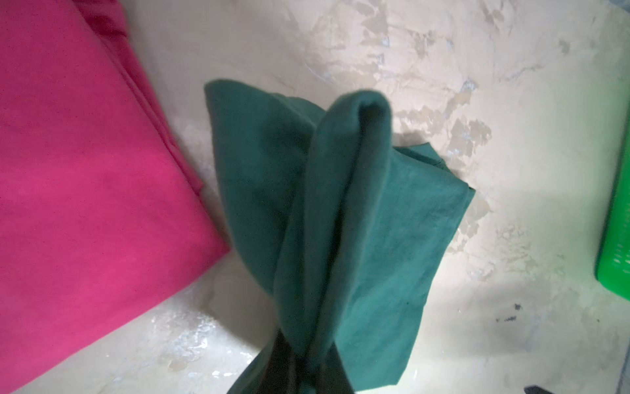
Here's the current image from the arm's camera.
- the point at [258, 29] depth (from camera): 7.1 in.
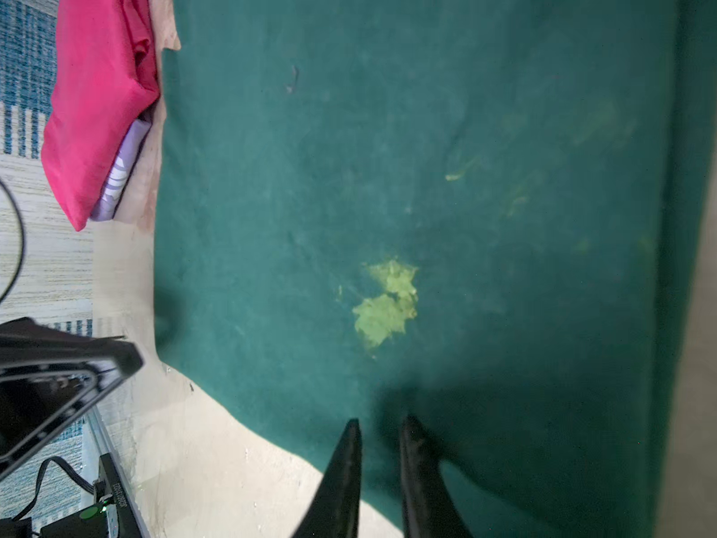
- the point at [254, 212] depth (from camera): 5.3 in.
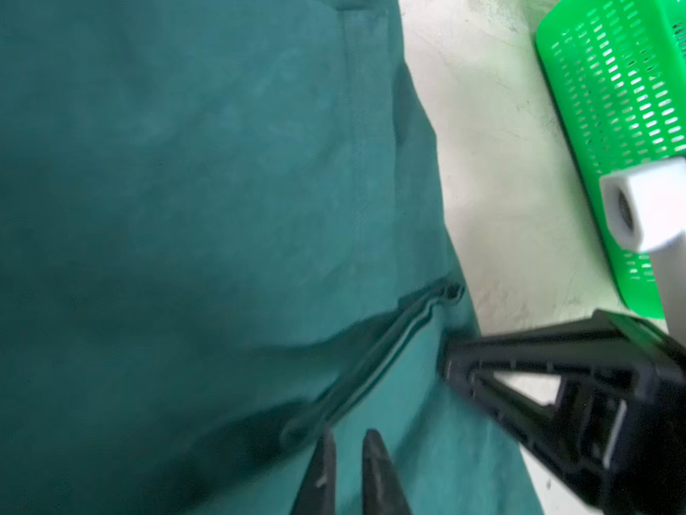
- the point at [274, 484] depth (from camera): 4.8 in.
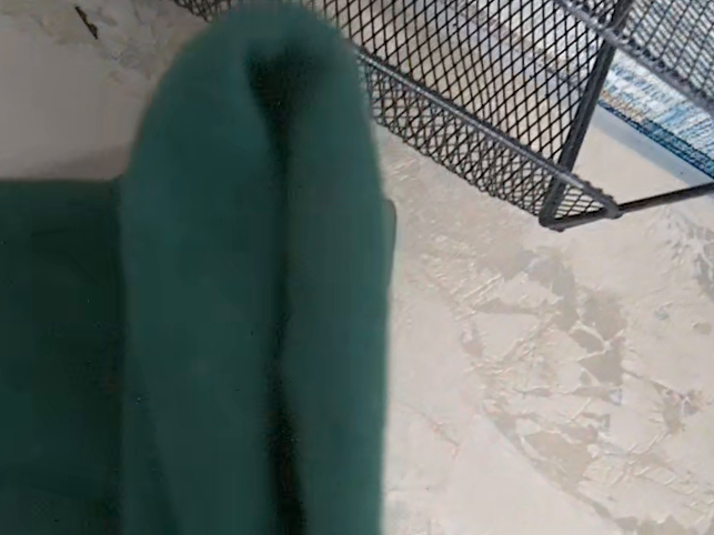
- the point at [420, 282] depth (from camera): 15.0 in.
